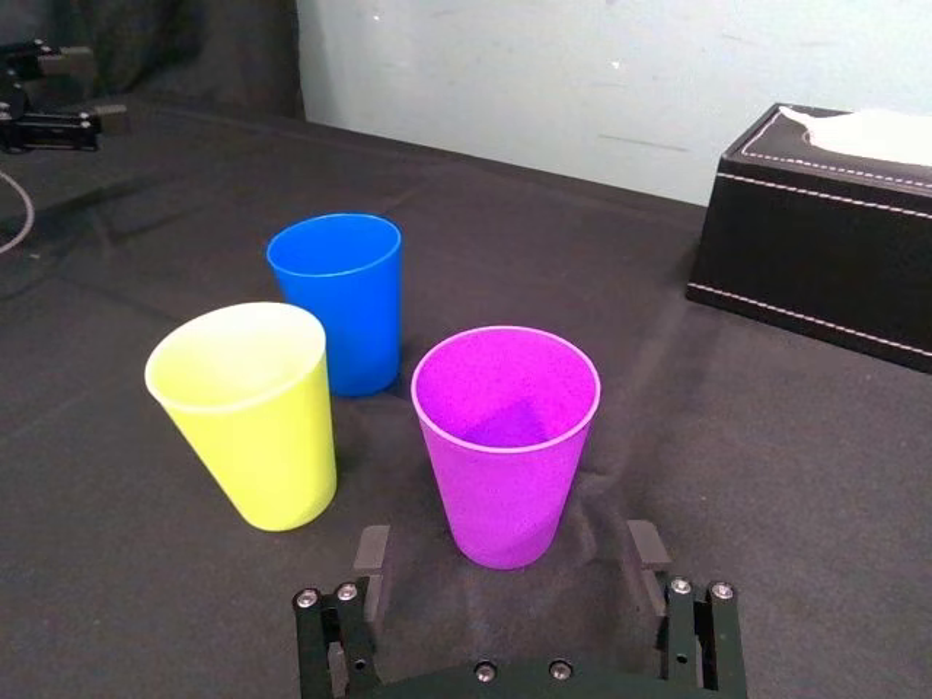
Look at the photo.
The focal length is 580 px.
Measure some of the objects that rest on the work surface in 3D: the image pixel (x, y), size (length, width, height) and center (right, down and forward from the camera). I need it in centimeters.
- purple plastic cup: [506, 414]; [6.4, 6.2, 8.3]; [1.3, 4.3, 22.0] cm

